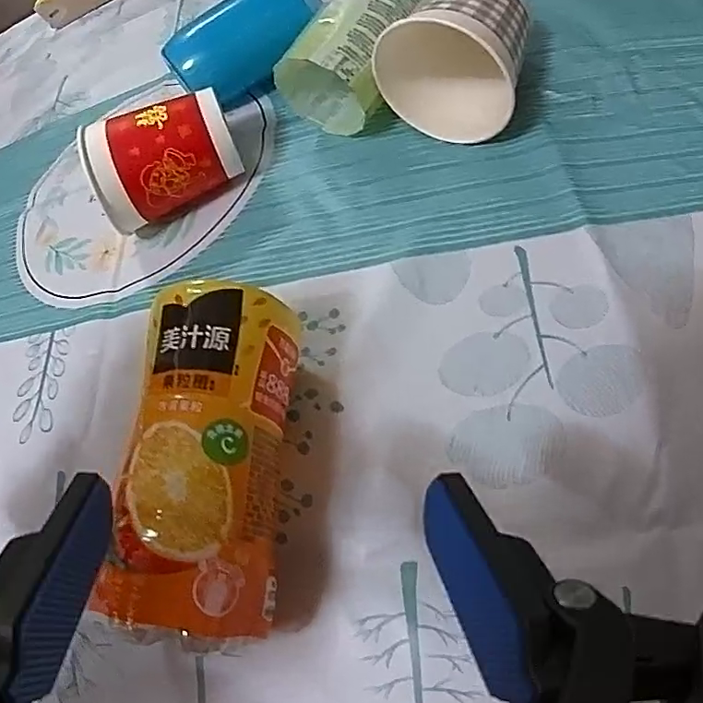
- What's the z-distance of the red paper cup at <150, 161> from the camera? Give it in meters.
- 0.276 m
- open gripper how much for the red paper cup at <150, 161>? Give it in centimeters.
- 7.5 cm
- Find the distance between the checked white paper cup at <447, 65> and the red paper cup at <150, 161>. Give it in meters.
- 0.156 m
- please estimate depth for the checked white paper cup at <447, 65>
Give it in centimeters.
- 24.1 cm
